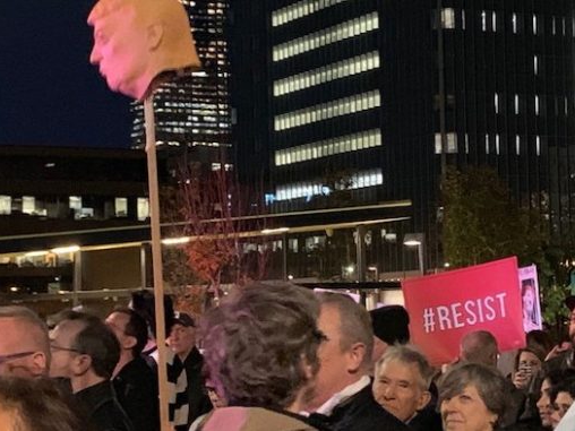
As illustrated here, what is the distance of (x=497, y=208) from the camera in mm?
67229

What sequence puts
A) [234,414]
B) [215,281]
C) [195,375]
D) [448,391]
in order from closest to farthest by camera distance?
[234,414], [448,391], [195,375], [215,281]

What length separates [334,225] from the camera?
106 ft

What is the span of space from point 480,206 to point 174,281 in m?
18.0

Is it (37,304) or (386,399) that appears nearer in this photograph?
(386,399)

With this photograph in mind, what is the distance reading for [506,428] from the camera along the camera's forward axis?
5.51 m

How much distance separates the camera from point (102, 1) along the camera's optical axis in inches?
196

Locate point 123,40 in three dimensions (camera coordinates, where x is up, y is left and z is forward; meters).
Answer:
(0.68, 0.64, 4.81)

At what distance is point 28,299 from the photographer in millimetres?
26229

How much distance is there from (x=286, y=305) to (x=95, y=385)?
8.05 feet

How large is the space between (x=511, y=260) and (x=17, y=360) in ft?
20.0

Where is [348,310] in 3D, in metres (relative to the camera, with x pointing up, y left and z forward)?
(-0.34, -0.22, 4.47)

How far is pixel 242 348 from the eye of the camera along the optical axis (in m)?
3.38

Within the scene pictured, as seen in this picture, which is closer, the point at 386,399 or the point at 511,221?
the point at 386,399

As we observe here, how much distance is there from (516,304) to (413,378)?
14.8ft

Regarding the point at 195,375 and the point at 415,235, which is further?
the point at 415,235

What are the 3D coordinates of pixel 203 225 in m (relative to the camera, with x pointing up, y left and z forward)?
(-0.50, 4.17, 61.13)

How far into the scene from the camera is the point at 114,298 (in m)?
26.2

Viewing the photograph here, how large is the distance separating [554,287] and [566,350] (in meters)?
44.1

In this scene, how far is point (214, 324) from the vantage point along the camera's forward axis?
11.4 feet

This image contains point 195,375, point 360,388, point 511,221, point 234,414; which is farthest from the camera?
point 511,221

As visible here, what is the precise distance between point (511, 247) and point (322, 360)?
6472cm

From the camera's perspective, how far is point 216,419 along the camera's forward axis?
3.21 meters
